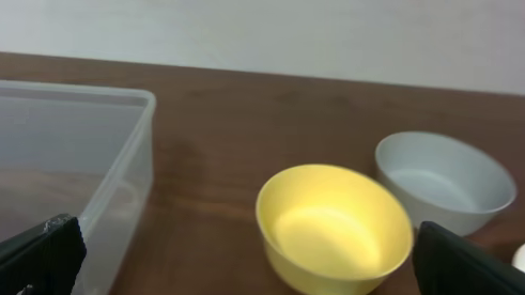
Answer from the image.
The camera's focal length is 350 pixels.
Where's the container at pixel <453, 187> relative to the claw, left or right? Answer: Right.
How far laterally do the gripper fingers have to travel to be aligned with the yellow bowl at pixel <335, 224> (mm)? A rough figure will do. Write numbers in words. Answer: Eighty-three millimetres to the right.
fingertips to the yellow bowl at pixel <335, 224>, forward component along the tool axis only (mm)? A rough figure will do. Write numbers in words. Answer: One hundred seventy-eight millimetres.
